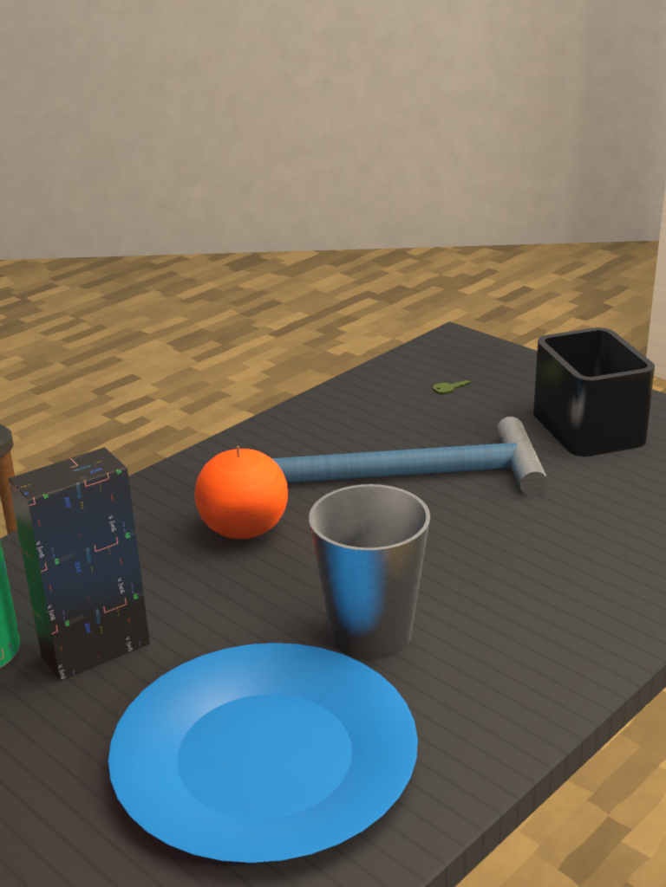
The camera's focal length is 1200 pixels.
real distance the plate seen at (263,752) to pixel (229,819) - 65 mm
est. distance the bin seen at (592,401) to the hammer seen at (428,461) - 170 mm
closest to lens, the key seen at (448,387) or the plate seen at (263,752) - the plate
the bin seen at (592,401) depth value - 1167 mm
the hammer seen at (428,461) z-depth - 1160 mm
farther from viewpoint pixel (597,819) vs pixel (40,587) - pixel (597,819)
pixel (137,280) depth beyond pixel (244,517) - 2634 mm
